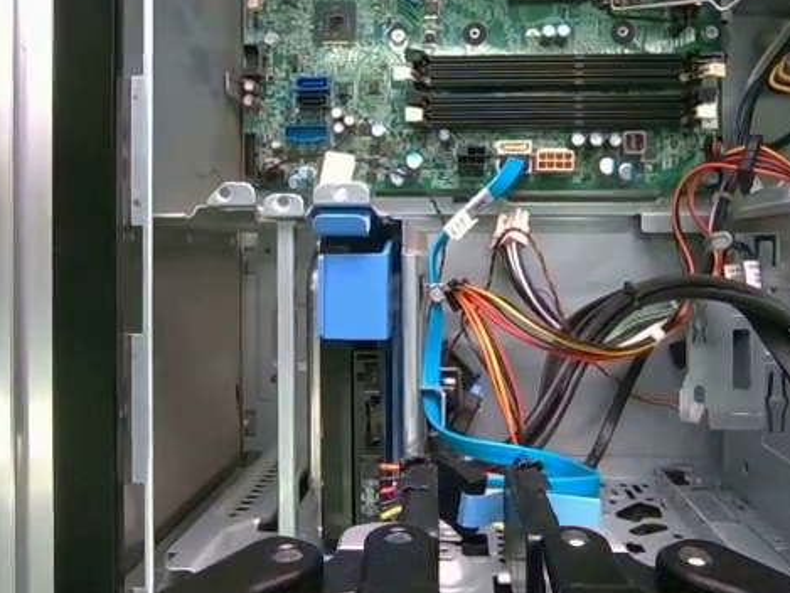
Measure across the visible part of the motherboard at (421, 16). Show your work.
Actual span ~ 24.2 cm
Edge pixels: (245, 16), (720, 16)
Span in pixels = 720 - 245 = 475 px
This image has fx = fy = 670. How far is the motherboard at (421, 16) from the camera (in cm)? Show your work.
Distance = focal length * actual span / span in pixels = 670 * 24.2 / 475 = 34.1 cm
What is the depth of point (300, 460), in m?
0.211
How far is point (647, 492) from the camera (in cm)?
32.5
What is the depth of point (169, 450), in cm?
24.8
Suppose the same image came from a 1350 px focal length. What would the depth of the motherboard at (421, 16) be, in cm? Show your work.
Distance = focal length * actual span / span in pixels = 1350 * 24.2 / 475 = 68.8 cm
